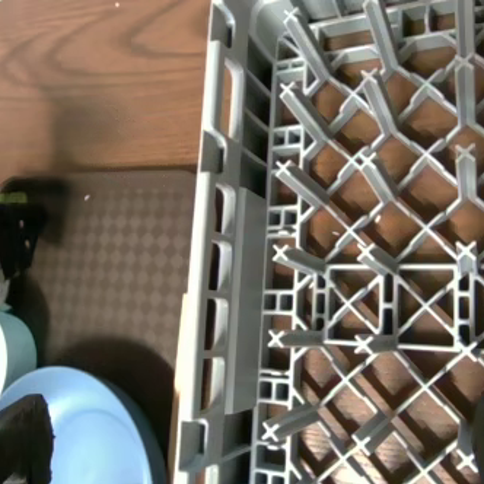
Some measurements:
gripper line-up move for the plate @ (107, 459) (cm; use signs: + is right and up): (-14.3, -26.4)
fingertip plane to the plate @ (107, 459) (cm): 23.5
